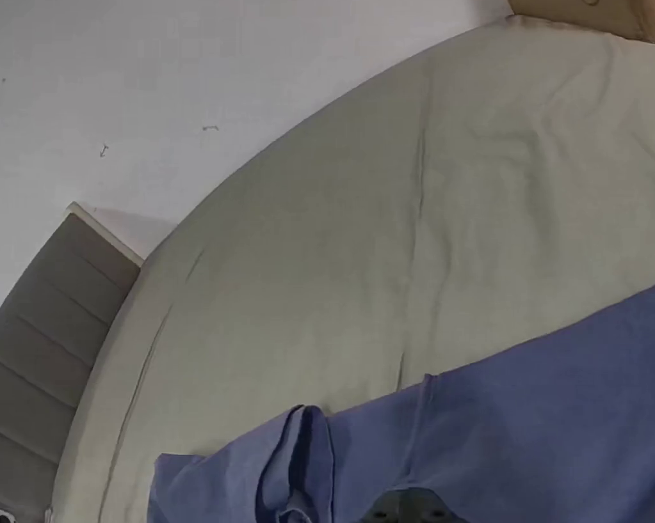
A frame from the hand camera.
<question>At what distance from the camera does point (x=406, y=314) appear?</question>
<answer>~9.9 inches</answer>
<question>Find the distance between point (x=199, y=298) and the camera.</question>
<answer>~22.1 inches</answer>
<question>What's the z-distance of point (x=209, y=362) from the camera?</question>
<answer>~15.8 inches</answer>
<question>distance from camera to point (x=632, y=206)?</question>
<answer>~7.4 inches</answer>
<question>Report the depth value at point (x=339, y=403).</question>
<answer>~9.3 inches</answer>
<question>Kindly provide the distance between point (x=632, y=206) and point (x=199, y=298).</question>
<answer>~22.0 inches</answer>
